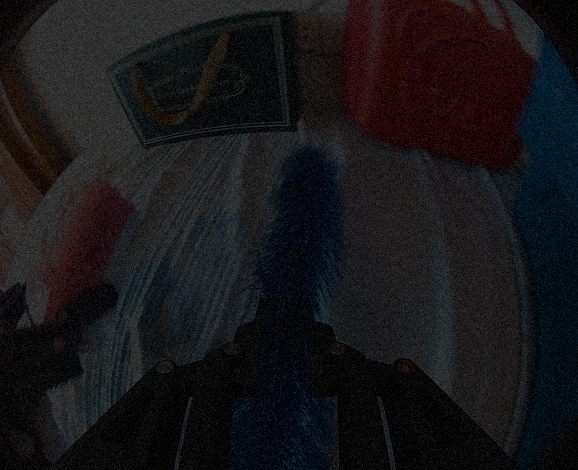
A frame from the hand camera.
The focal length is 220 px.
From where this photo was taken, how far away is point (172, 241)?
Roughly 18.2 cm
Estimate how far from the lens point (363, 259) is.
Roughly 16.4 cm
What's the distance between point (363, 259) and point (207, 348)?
Roughly 13.2 cm
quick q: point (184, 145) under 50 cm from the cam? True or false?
True
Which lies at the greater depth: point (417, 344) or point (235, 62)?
Point (235, 62)
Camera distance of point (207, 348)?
Roughly 14.0 cm
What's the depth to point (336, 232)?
Roughly 17.0 cm
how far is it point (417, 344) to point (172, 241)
Roughly 21.4 cm
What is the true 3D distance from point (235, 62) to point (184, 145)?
Roughly 13.7 cm
